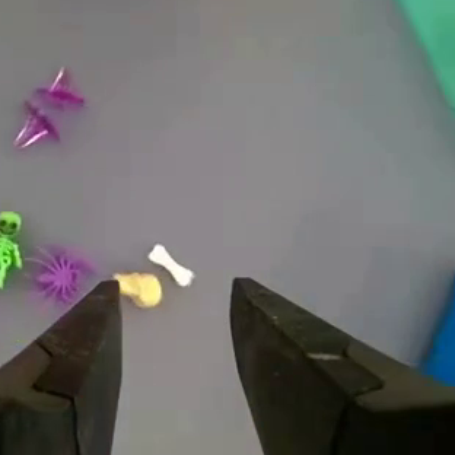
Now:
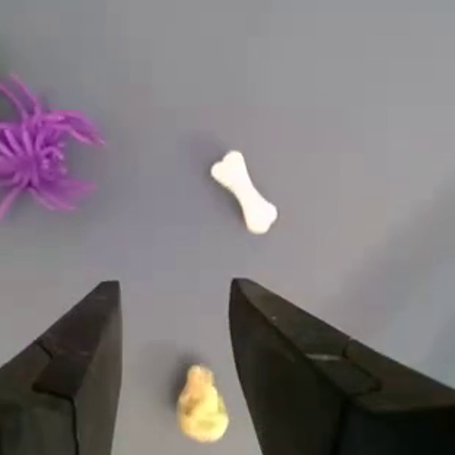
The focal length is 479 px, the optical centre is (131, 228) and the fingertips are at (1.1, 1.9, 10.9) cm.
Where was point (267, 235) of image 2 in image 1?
[190, 287]
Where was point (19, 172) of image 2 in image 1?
[54, 279]
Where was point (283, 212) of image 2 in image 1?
[197, 273]
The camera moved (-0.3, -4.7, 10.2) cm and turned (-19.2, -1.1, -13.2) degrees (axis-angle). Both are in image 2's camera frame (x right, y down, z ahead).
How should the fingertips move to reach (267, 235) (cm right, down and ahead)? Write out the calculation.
Same point in image 1: (190, 287)
Lens distortion: small
Without the rotation = (190, 287) rotated by (19.2, 1.1, 13.2) degrees = (204, 139)
Disparity in y = 139 - 235 = -96 px
Pixels from centre = 139 - 228 = -89 px
Depth = (focal length * move down - pixels from centre * move ahead) / disparity = (479 * (-4.7) - (-89) * 10.2) / (-96) = (-2251.3 - (-907.8)) / (-96) = -1343.5 / (-96) = 14.0 cm
Right of the camera = (x - centre x) * depth / focal length = (267 - 131) * 14.0 / 479 = 4.0 cm
Down from the camera = (y - centre y) * depth / focal length = (235 - 228) * 14.0 / 479 = 0.2 cm
Offset = (right, down, depth) - fingertips = (4.0, 0.2, 14.0) - (1.1, 1.9, 10.9) = (2.9, -1.7, 3.1) cm
Between the fingers? no
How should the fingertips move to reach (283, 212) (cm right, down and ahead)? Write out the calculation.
Same point in image 1: (197, 273)
Lens distortion: small
Without the rotation = (197, 273) rotated by (19.2, 1.1, 13.2) degrees = (214, 127)
Disparity in y = 127 - 212 = -85 px
Pixels from centre = 127 - 228 = -101 px
Depth = (focal length * move down - pixels from centre * move ahead) / disparity = (479 * (-4.7) - (-101) * 10.2) / (-85) = (-2251.3 - (-1030.2)) / (-85) = -1221.1 / (-85) = 14.4 cm
Right of the camera = (x - centre x) * depth / focal length = (283 - 131) * 14.4 / 479 = 4.6 cm
Down from the camera = (y - centre y) * depth / focal length = (212 - 228) * 14.4 / 479 = -0.5 cm
Offset = (right, down, depth) - fingertips = (4.6, -0.5, 14.4) - (1.1, 1.9, 10.9) = (3.5, -2.4, 3.5) cm
Between the fingers? no
